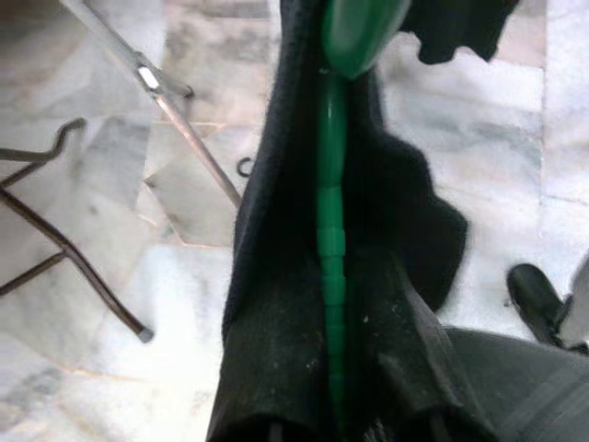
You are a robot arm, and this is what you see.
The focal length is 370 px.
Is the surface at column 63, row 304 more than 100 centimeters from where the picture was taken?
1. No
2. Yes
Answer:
1
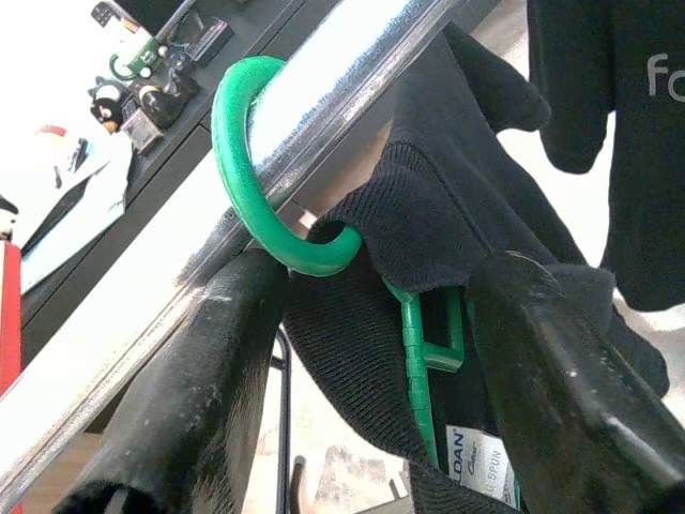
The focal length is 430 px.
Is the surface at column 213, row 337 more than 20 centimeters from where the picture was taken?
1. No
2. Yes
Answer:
1
